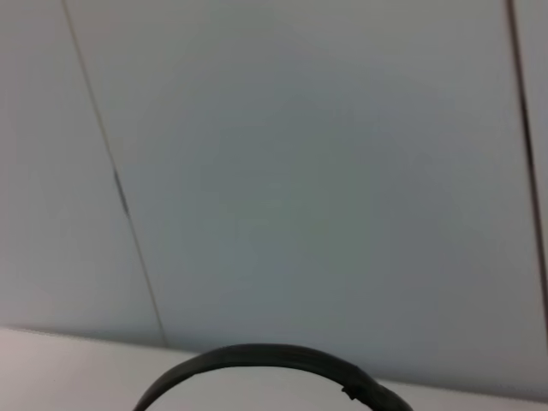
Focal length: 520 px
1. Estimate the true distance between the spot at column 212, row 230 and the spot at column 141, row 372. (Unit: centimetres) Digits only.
15.8
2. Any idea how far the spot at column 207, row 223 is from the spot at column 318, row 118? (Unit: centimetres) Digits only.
16.2
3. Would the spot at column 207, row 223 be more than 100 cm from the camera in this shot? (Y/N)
N
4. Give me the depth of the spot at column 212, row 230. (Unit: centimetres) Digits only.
50.7
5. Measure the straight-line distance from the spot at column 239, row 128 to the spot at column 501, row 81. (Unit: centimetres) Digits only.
21.2
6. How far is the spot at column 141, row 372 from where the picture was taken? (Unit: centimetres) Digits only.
51.8
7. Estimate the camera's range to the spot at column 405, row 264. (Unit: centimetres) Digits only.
41.8
